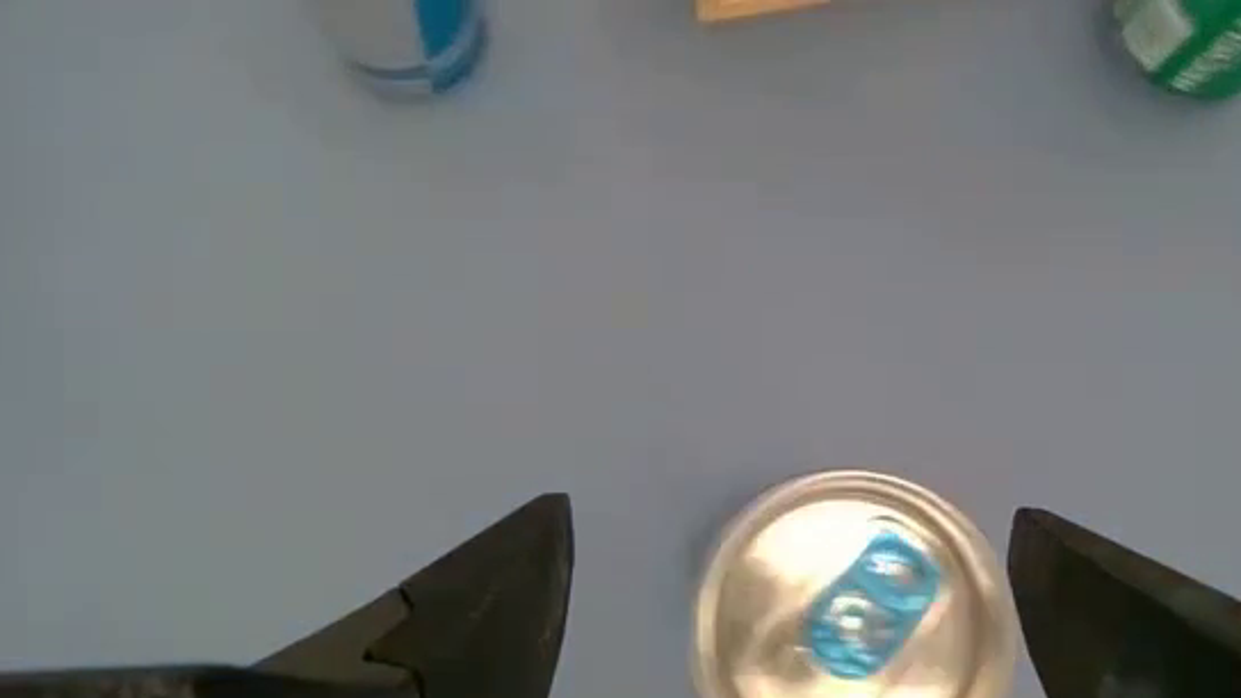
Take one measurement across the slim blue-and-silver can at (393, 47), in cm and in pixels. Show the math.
Real span ≈ 5.0 cm
Opposite edges: (336, 47), (484, 47)
Span in the image = 484 - 336 = 148 px
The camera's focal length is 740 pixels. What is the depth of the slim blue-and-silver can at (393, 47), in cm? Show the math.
Distance = focal length × real span / span in the image = 740 × 5.0 / 148 = 25.0 cm
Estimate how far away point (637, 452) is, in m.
0.243
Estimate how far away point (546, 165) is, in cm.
26.4
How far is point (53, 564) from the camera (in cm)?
22.8
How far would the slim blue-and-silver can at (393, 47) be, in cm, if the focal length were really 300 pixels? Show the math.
Distance = focal length × real span / span in the image = 300 × 5.0 / 148 = 10.1 cm
